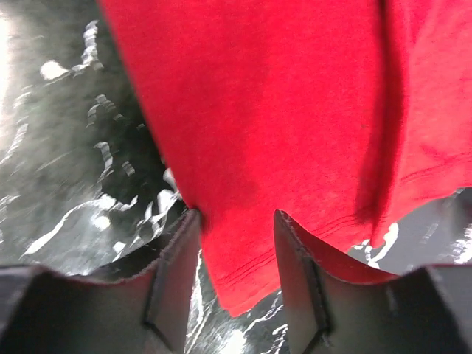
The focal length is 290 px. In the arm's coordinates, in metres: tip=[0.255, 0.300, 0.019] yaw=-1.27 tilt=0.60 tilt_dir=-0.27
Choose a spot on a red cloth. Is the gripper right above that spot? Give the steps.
Red cloth: pixel (323, 110)
Going straight down, the gripper lands at: (231, 212)
Offset right in the image ≈ 0.052 m
Offset up in the image ≈ 0.051 m
Image right, in the arm's axes = (cos(yaw), sin(yaw)) = (cos(-1.27), sin(-1.27)) = (0.296, -0.955)
Image up, in the arm's axes = (-sin(yaw), cos(yaw)) = (0.955, 0.296)
Move = offset right × image right + offset up × image up = 0.052 × (0.296, -0.955) + 0.051 × (0.955, 0.296) = (0.064, -0.035) m
Goal = tip + move = (0.255, 0.300) + (0.064, -0.035) = (0.319, 0.265) m
Length of the move = √(0.064² + (-0.035)²) = 0.073 m
Lined up (within 0.02 m)? 0.073 ≥ 0.02, so no
